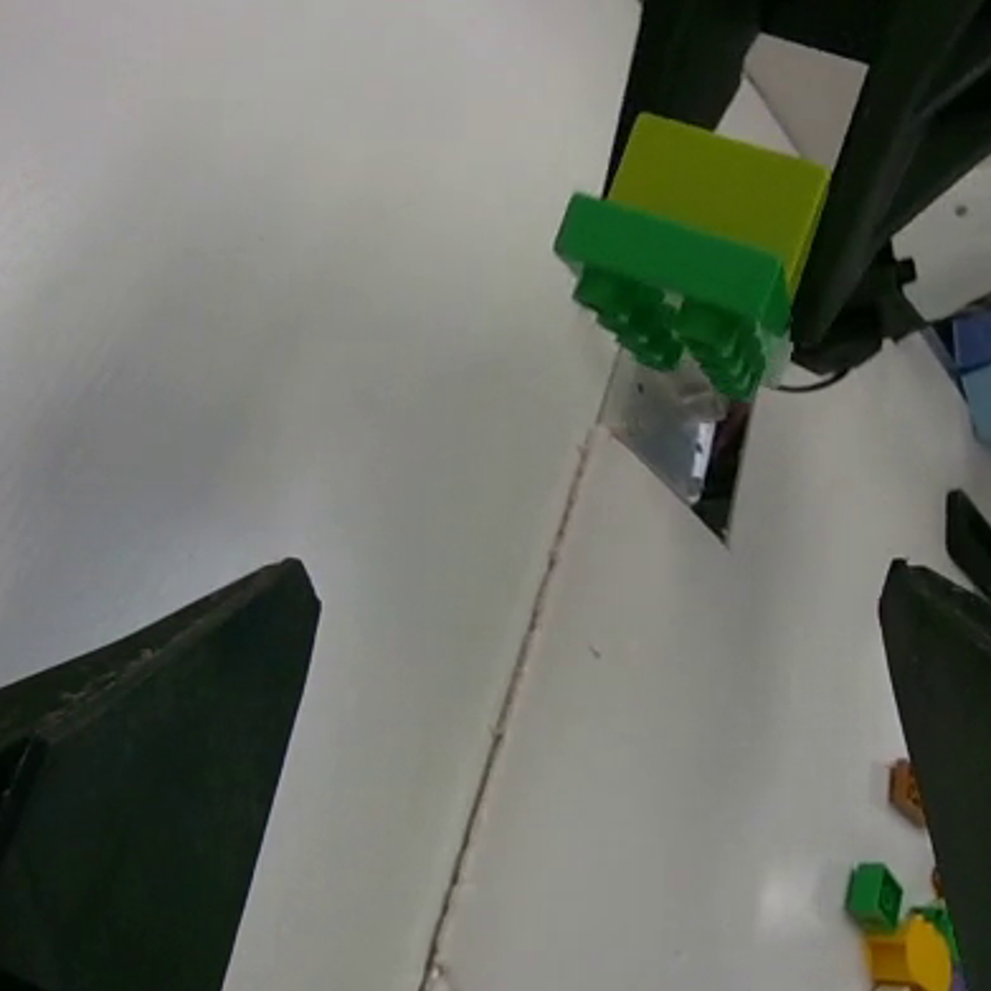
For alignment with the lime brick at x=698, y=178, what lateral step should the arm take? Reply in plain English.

For the fingers to line up with the lime brick at x=698, y=178, the hand should shift 0.016 m right.

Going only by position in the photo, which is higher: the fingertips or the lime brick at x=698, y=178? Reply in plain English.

The lime brick at x=698, y=178 is higher in the photo.

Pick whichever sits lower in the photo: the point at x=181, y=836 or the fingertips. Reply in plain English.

In the photo, the point at x=181, y=836 appears lower than the fingertips.

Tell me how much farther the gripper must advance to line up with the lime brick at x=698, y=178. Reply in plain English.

The along-axis distance from the fingertips to the lime brick at x=698, y=178 works out to 0.049 m.

